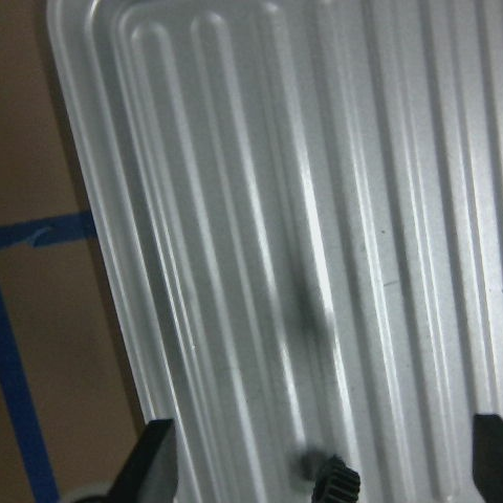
Right now, the small dark toothed bearing gear is 47 mm from the gripper tips.
The sideways and vertical offset from the gripper's axis to the ribbed metal tray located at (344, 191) is 10 mm to the right and 77 mm up.
Ignoring sideways offset, the ribbed metal tray is ahead of the fingertips along the tool axis by 29 mm.
